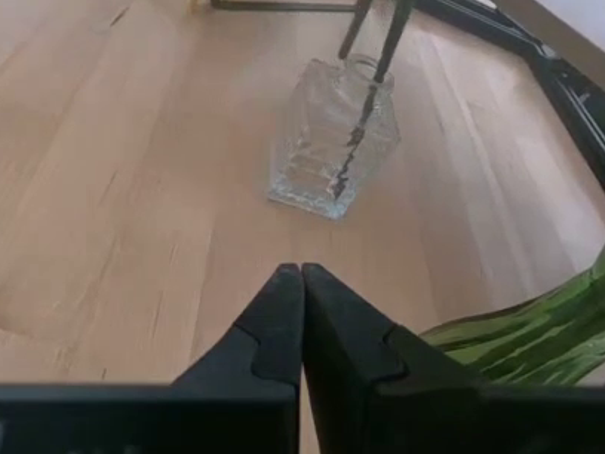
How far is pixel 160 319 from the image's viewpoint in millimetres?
210

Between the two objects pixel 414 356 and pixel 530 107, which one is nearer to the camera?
pixel 414 356

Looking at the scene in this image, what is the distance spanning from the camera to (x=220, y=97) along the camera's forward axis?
32.7cm

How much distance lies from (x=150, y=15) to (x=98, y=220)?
203 millimetres

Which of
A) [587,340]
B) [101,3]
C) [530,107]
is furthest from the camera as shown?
[530,107]

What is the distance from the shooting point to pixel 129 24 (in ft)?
1.09

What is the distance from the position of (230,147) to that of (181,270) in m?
0.10

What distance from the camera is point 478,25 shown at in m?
0.64

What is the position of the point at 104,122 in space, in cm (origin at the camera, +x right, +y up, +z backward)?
(-11.4, 6.0, -26.5)

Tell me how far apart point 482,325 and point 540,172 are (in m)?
0.31

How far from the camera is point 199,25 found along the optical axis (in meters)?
0.37

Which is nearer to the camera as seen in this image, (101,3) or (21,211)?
(21,211)

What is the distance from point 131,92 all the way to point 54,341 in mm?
169

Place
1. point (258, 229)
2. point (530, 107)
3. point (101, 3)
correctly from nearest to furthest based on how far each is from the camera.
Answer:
1. point (258, 229)
2. point (101, 3)
3. point (530, 107)

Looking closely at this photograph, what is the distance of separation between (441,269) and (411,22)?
0.36 meters

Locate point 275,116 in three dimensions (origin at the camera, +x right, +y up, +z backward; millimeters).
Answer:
(-20, 79, -341)

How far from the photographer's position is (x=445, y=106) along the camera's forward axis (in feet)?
1.54

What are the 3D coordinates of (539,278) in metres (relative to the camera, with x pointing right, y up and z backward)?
(0.167, -0.036, -0.362)

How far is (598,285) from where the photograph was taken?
0.17 m

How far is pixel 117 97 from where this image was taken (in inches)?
11.10

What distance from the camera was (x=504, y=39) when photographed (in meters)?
0.65

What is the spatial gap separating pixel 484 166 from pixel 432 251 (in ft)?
0.46
